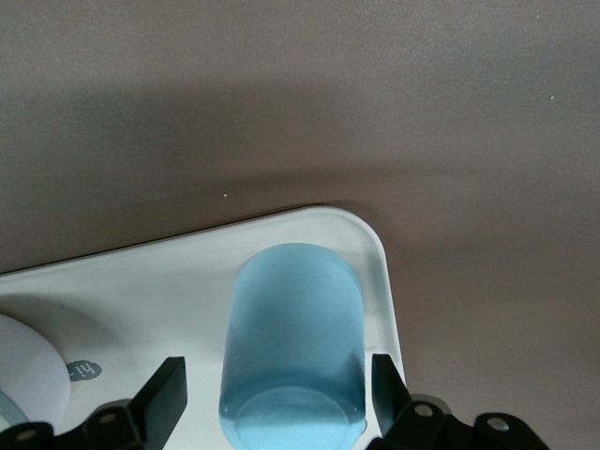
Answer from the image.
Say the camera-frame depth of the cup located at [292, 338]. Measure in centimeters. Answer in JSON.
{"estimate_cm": 13.8}
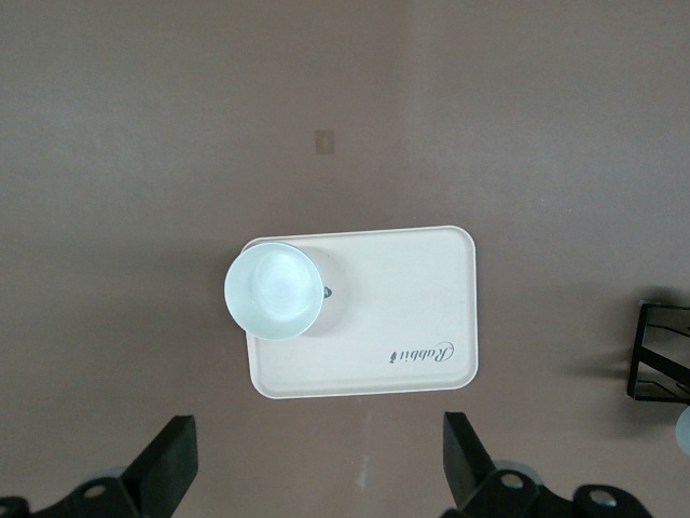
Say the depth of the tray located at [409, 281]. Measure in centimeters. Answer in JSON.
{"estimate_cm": 55.0}
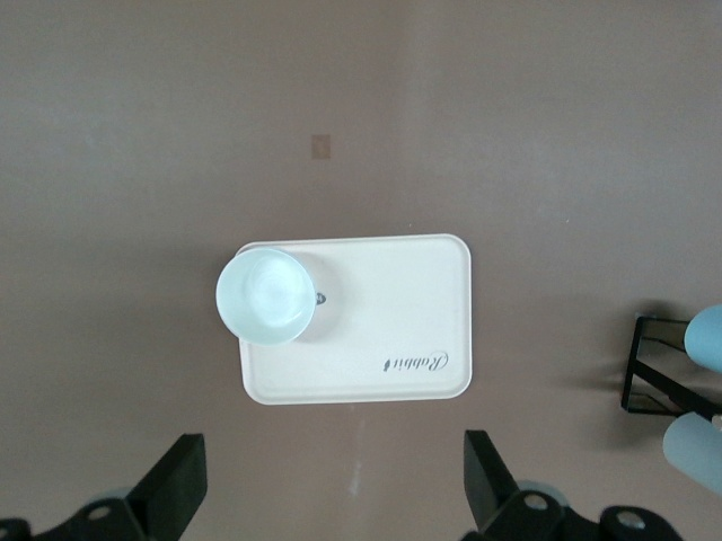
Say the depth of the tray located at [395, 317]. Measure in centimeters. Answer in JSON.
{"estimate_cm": 57.7}
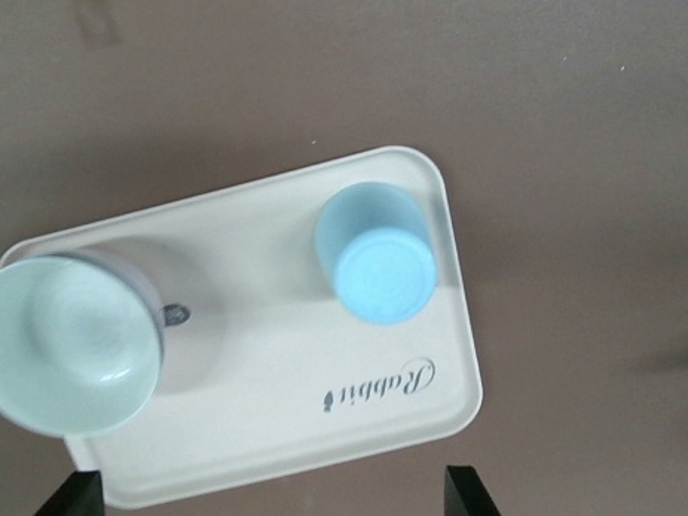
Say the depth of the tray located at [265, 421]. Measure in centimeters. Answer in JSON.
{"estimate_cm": 42.8}
